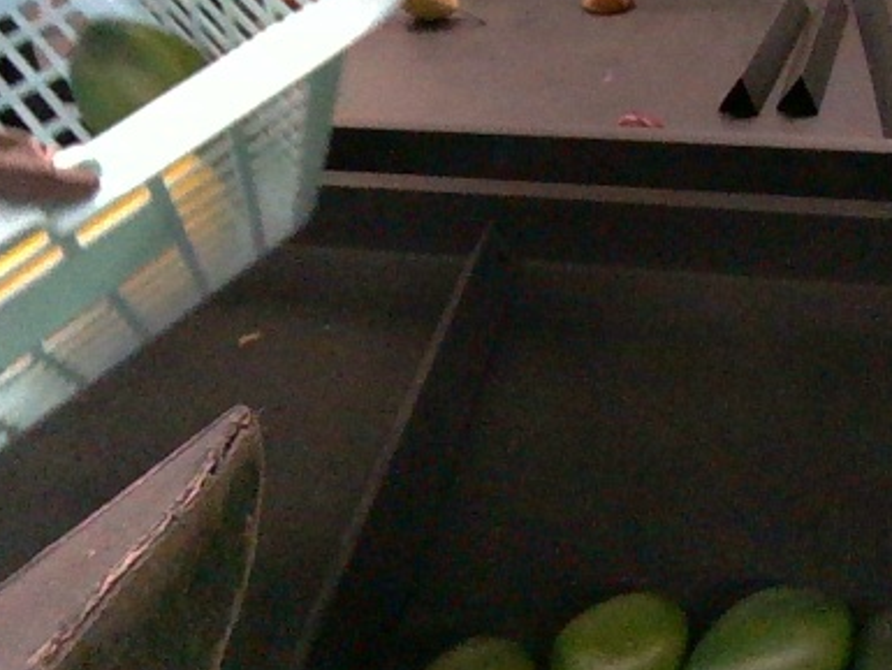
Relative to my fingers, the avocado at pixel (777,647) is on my right.
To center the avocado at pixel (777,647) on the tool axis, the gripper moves 10.2 centimetres to the right and 35.3 centimetres down.
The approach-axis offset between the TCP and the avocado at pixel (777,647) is 23.2 centimetres.
